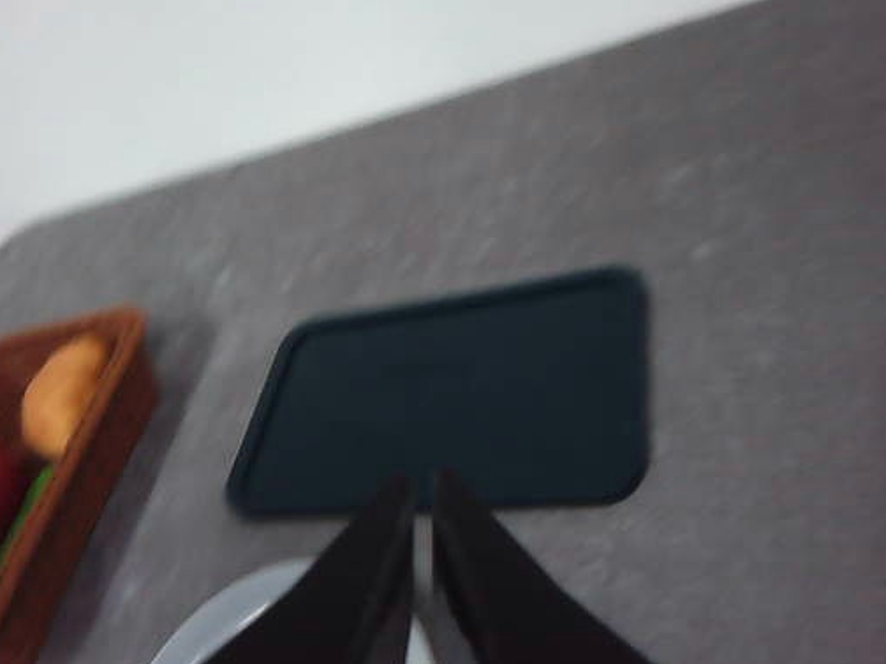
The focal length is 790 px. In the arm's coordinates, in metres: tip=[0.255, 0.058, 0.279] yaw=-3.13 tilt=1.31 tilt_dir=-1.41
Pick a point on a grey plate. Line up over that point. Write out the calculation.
Grey plate: at (208, 629)
Going straight down, the gripper lands: below the picture
Gap right in the picture ≈ -0.249 m
Gap up in the picture ≈ 0.155 m
Picture right, in the arm's axes = (cos(yaw), sin(yaw)) = (cos(-3.13), sin(-3.13)) = (-1.000, -0.012)
Picture up, in the arm's axes = (-sin(yaw), cos(yaw)) = (0.012, -1.000)
Move = gap right · picture right + gap up · picture up = -0.249 · (-1.000, -0.012) + 0.155 · (0.012, -1.000) = (0.251, -0.152) m
New position = tip + move = (0.255, 0.058) + (0.251, -0.152) = (0.506, -0.094) m
Length of the move = √(0.251² + (-0.152)²) = 0.293 m
Lined up to begin with (within 0.02 m)? 0.293 ≥ 0.02, so no
